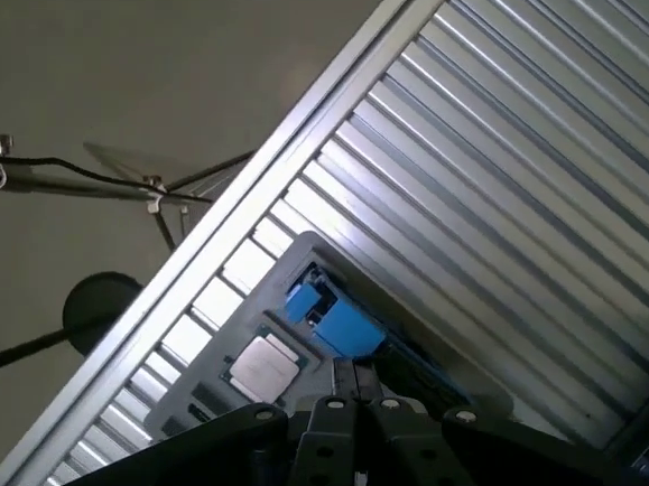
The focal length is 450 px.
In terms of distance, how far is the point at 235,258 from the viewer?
349mm

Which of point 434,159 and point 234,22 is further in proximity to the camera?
point 234,22

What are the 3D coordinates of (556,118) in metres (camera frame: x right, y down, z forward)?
(0.182, -0.098, 0.350)

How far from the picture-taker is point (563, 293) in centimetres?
35.3

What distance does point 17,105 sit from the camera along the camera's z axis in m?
1.154

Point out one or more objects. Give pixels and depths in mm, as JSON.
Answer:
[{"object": "blue rail", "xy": [333, 324], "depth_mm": 192}]

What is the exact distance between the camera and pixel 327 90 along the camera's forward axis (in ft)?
1.153

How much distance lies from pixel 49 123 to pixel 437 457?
4.431 ft

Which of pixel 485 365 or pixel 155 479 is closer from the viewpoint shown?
pixel 155 479

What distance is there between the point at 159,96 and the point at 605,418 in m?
1.161

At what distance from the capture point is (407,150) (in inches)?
13.81

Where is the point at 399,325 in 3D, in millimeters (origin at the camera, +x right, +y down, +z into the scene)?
(58, 63, 344)

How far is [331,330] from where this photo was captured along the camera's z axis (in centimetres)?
19.2

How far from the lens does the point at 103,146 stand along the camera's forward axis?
115.4 centimetres

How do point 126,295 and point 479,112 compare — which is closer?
point 479,112

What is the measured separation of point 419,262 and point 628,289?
167mm

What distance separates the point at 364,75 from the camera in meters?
0.352

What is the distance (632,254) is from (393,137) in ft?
0.690
